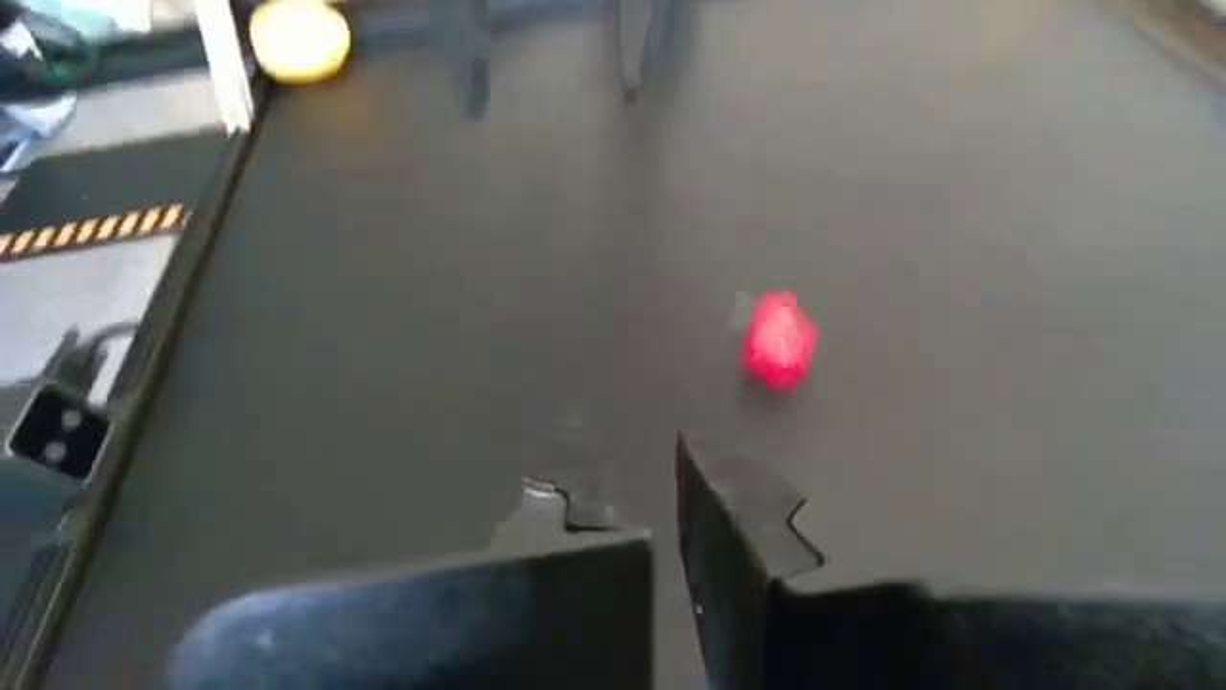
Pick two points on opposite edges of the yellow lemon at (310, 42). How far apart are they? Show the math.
Actual size ~ 7.9 cm
Edges: (251, 42), (349, 42)
Size in pixels = 349 - 251 = 98 px
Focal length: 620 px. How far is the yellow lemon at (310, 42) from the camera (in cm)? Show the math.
Depth = focal length * actual size / size in pixels = 620 * 7.9 / 98 = 50.0 cm
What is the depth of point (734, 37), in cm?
51.4
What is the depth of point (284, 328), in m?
0.376
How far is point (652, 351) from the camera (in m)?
0.335
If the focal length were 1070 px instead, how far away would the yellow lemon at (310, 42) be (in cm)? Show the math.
Depth = focal length * actual size / size in pixels = 1070 * 7.9 / 98 = 86.3 cm
